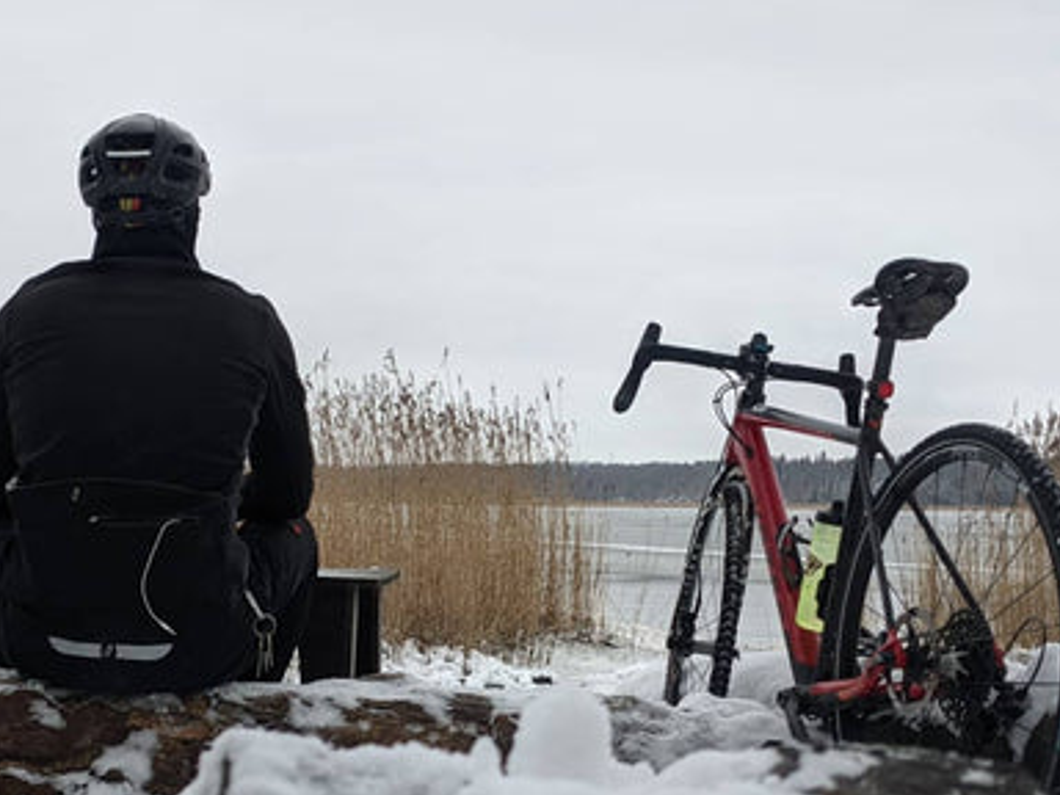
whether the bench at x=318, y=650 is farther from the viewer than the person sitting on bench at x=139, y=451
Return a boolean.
true
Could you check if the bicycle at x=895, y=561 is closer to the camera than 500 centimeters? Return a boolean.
true
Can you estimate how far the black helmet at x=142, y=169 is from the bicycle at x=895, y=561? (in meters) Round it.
1.29 meters
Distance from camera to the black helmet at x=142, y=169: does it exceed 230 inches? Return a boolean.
false
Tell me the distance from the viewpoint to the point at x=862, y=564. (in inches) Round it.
135 inches
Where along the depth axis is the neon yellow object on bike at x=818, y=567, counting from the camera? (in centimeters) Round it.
361 centimeters
